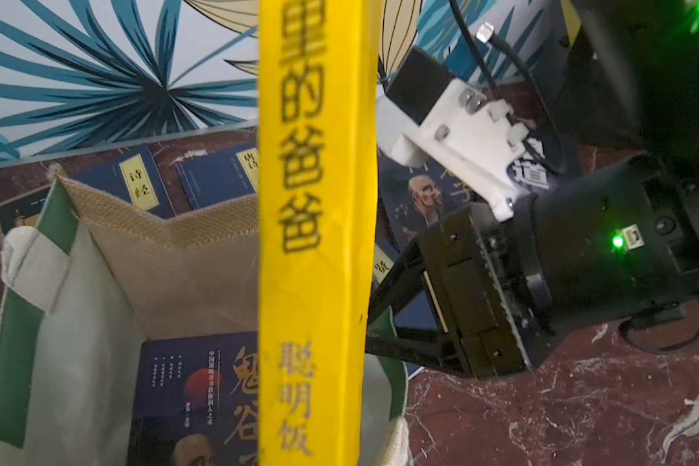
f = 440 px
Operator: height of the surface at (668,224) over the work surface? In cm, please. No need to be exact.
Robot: The surface at (668,224) is 33 centimeters above the work surface.
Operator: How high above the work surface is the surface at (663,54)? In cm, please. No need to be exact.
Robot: Measured up from the work surface, the surface at (663,54) is at 38 centimeters.
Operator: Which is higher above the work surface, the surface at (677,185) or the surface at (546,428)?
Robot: Of the surface at (677,185) and the surface at (546,428), the surface at (677,185) is higher.
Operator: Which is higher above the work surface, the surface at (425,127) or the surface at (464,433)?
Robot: The one that's higher is the surface at (425,127).
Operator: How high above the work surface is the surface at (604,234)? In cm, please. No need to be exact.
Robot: Measured up from the work surface, the surface at (604,234) is at 32 centimeters.
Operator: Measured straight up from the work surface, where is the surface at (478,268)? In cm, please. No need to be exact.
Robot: The surface at (478,268) is 30 centimeters above the work surface.
